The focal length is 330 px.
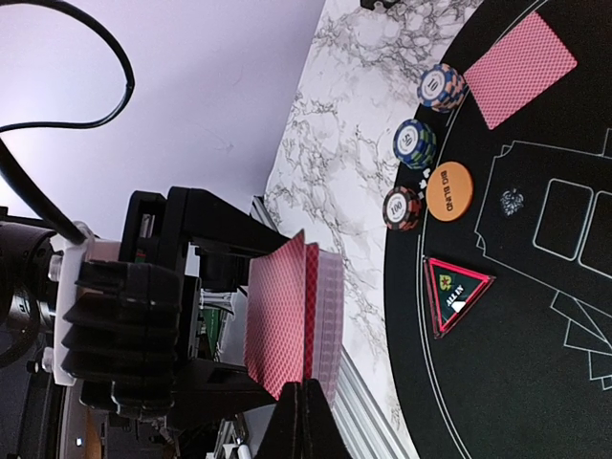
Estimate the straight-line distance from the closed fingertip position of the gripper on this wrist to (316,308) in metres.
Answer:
0.029

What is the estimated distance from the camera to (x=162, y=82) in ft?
1.795

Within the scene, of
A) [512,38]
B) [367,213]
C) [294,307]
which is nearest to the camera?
[294,307]

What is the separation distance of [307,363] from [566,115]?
215 millimetres

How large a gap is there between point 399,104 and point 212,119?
1.364 feet

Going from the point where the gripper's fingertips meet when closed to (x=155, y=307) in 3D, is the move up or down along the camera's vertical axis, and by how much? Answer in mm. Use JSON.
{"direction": "up", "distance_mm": 36}

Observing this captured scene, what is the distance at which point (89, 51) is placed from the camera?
46.3 centimetres

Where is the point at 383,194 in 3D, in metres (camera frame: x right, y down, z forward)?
(0.089, -0.034, 0.334)

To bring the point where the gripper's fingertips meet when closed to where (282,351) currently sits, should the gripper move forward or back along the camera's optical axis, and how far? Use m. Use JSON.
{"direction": "forward", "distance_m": 0.029}

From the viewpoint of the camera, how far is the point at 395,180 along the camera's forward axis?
1.037 ft

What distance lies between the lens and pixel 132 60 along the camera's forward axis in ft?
1.652

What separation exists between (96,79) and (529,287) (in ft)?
2.291

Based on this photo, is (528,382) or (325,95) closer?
(528,382)

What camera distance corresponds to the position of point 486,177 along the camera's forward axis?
21.9cm

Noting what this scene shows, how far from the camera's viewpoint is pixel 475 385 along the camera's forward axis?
0.657ft

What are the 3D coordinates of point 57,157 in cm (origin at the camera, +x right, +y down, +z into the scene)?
(-51.0, -14.8, 56.3)

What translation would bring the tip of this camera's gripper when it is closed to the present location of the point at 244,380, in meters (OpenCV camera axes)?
(-0.027, 0.021, 0.052)

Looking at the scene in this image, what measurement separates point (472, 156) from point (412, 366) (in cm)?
18.5

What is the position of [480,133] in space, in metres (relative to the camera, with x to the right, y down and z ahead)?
(0.142, -0.073, 0.224)

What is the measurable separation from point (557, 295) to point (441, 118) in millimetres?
178

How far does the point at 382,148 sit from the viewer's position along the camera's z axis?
0.342 meters

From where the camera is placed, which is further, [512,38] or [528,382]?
[512,38]

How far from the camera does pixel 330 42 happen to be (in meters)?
0.480

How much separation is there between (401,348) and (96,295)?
273mm

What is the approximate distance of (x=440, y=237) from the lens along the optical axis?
0.257 meters

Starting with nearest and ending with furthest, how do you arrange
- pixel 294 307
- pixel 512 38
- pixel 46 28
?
pixel 294 307 → pixel 512 38 → pixel 46 28

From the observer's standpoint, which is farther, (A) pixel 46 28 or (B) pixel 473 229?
(A) pixel 46 28
